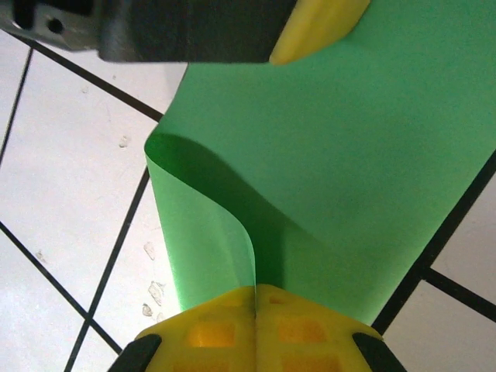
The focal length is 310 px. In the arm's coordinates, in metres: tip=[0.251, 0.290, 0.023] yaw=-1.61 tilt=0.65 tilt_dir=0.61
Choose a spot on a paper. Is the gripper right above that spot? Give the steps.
Paper: pixel (364, 155)
Where the gripper would land: (269, 291)
Gap right in the picture ≈ 0.031 m
Gap up in the picture ≈ 0.043 m
Picture right, in the arm's axes = (cos(yaw), sin(yaw)) = (cos(-1.61), sin(-1.61)) = (-0.039, -0.999)
Picture up, in the arm's axes = (-sin(yaw), cos(yaw)) = (0.999, -0.039)
Move = gap right × picture right + gap up × picture up = 0.031 × (-0.039, -0.999) + 0.043 × (0.999, -0.039) = (0.042, -0.033) m
Target = tip + move = (0.251, 0.290) + (0.042, -0.033) = (0.293, 0.257) m
Length of the move = √(0.042² + (-0.033)²) = 0.053 m
Lined up (within 0.02 m)? 0.053 ≥ 0.02, so no
